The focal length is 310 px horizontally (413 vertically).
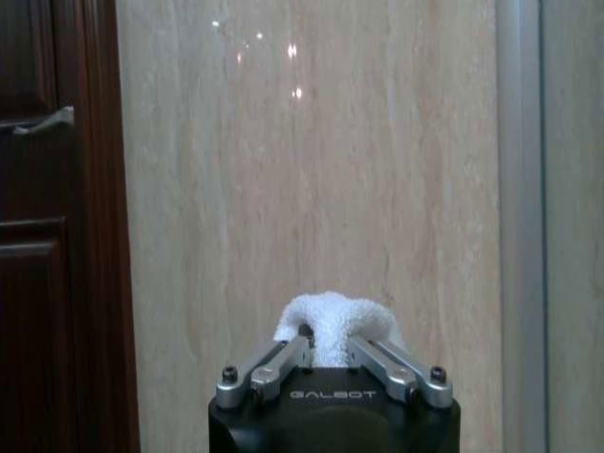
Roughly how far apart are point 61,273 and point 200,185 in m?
0.344

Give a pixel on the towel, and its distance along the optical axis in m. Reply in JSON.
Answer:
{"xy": [334, 326], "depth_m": 0.169}

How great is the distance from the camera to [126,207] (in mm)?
439

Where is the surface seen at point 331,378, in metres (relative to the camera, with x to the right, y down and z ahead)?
(0.014, 0.053, 0.143)

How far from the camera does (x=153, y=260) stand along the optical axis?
440 mm

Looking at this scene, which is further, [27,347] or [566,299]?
[27,347]

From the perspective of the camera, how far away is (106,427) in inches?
17.11

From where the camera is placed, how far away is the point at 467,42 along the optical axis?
0.389 m

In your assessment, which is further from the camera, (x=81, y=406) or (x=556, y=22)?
(x=81, y=406)

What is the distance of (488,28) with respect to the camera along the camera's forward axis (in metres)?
0.386

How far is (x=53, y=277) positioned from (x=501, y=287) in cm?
73.4

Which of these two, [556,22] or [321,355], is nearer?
[321,355]

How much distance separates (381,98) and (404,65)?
4.3 cm

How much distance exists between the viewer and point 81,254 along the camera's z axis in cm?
55.8

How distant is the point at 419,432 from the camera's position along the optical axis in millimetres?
113

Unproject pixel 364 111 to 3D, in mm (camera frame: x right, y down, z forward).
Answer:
(83, -114, 406)

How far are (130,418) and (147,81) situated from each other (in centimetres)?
35.5

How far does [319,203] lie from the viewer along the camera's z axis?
41.6cm
